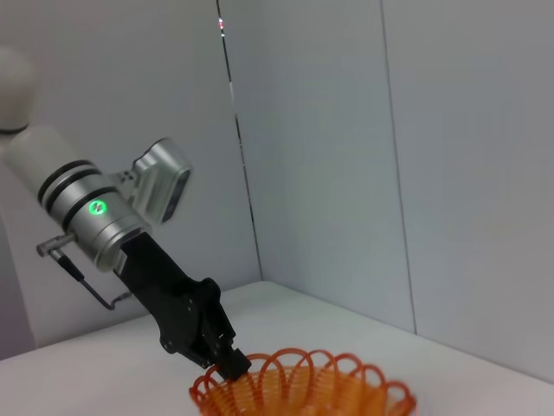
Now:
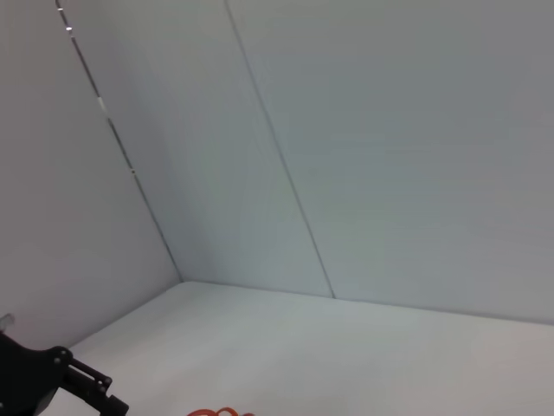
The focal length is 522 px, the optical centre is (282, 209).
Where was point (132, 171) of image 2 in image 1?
[244, 165]
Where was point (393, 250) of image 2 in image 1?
[494, 302]
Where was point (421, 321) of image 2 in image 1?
[507, 379]
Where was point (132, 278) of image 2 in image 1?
[218, 264]
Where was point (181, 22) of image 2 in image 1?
[333, 39]
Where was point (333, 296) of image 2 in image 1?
[415, 332]
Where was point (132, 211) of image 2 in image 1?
[234, 202]
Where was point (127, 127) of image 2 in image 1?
[251, 125]
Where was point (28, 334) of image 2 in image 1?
[119, 290]
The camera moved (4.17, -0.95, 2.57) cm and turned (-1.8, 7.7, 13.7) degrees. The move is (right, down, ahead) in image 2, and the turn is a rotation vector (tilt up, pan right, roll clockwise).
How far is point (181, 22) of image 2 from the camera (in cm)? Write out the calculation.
Match in image 1: (333, 39)
Lens distortion: small
With the camera's turn undone = (333, 39) rotated by (1.8, -7.7, -13.7) degrees = (219, 22)
Shift in x = 219 - 181 = 38 px
Pixels from centre = 219 - 282 = -63 px
Depth = (focal length × move right - pixels from centre × move ahead) / shift = (522 × 4.17 - (-63) × 2.57) / 38 = (2176.74 - (-161.91)) / 38 = 2338.65 / 38 = 61.5 cm
